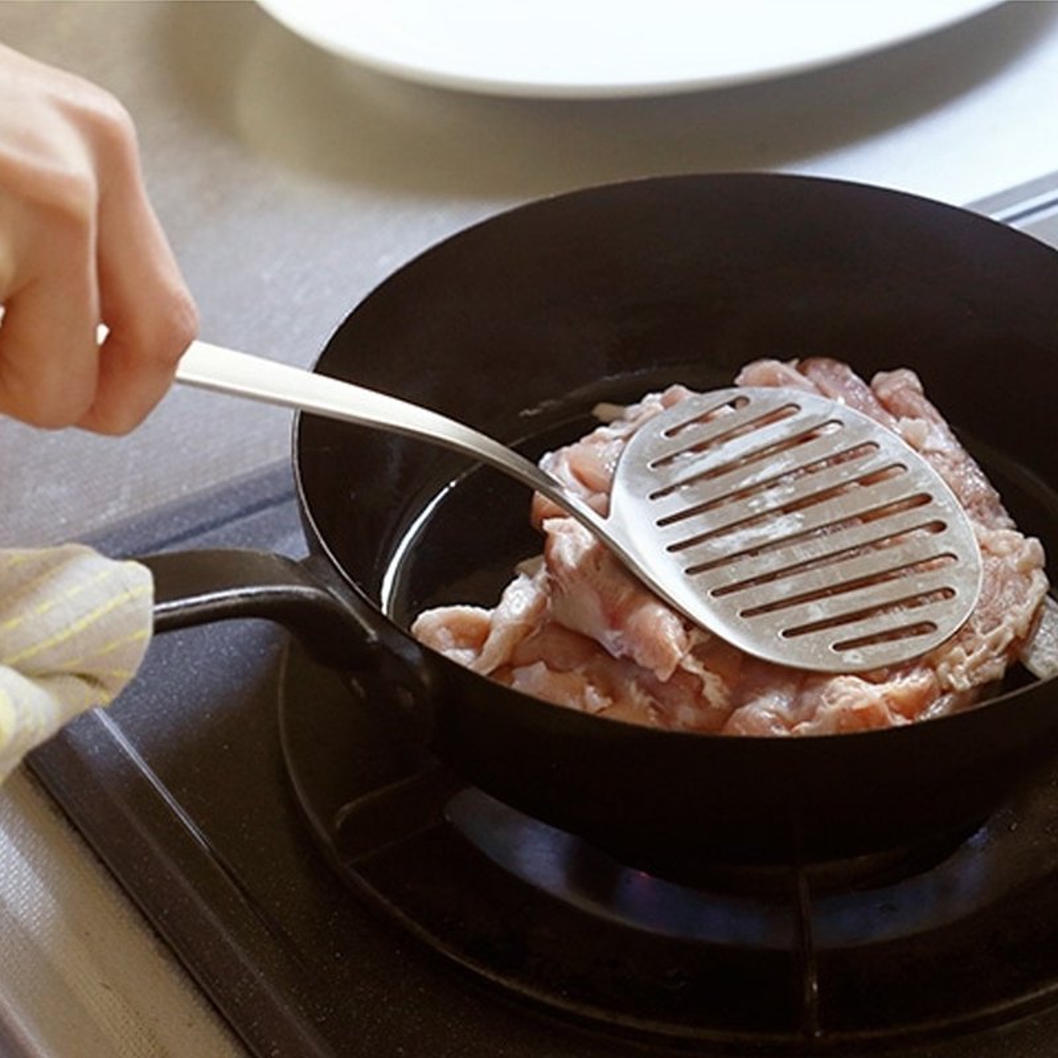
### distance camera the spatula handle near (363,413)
~23.5 inches.

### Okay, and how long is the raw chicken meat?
~5.9 inches.

